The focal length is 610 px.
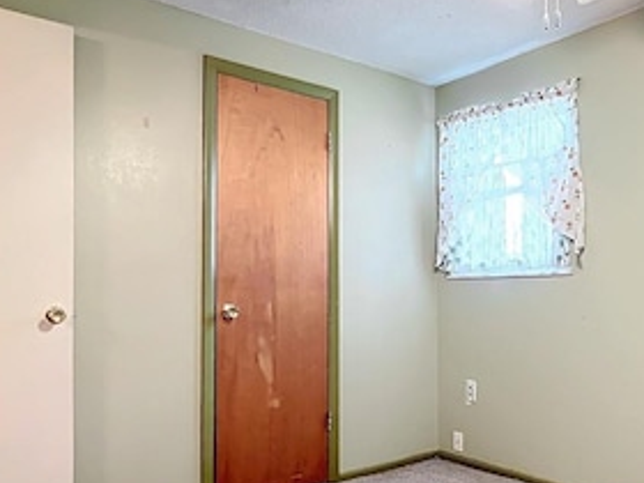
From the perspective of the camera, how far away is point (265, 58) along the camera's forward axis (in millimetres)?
3209

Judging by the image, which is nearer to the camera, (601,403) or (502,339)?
(601,403)

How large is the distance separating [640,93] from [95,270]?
2479 mm

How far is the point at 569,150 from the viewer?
2905 millimetres

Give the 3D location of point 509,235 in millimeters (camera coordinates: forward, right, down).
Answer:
(3178, 1028, -24)

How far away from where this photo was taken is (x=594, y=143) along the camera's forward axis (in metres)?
2.80

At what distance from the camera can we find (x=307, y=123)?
10.8ft

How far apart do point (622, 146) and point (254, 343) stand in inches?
78.2

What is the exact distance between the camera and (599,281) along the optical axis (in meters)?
2.73

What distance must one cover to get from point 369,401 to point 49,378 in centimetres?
162

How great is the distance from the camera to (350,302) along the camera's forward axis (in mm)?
3344

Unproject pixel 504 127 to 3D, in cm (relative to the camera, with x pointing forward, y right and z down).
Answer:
(327, 102, -61)

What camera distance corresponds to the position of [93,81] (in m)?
2.75

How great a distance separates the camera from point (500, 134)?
3.29 metres

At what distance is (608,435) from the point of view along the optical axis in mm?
2629

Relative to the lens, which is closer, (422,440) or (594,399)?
(594,399)

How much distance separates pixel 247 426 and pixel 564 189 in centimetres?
194

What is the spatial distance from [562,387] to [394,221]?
133 centimetres

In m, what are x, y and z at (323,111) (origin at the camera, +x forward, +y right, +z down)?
(3.35, 0.04, -0.67)

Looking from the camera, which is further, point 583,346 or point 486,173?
point 486,173

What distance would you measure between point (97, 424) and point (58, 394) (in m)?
0.27
